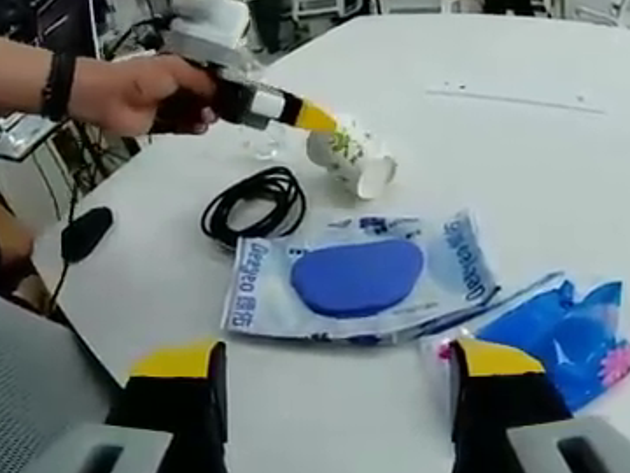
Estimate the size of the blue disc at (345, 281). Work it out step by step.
True span ≈ 10.1 cm
Edge pixels: (295, 288), (420, 272)
Span in the image = √((420 − 295)² + (288 − 272)²) = 126 px
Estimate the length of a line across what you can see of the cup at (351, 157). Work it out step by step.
True span ≈ 5.7 cm
Edge pixels: (334, 176), (372, 135)
Span in the image = √((372 − 334)² + (176 − 135)²) = 56 px
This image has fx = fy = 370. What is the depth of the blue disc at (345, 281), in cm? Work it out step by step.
Depth = focal length × true span / span in the image = 370 × 10.1 / 126 = 29.7 cm
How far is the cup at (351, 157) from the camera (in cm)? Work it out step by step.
Depth = focal length × true span / span in the image = 370 × 5.7 / 56 = 37.7 cm
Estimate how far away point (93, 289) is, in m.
0.350
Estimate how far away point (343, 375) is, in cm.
23.2
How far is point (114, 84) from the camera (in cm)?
25.7
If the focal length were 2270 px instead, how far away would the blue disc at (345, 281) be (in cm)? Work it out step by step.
Depth = focal length × true span / span in the image = 2270 × 10.1 / 126 = 182.0 cm
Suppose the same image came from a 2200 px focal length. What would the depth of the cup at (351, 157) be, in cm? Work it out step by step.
Depth = focal length × true span / span in the image = 2200 × 5.7 / 56 = 223.9 cm
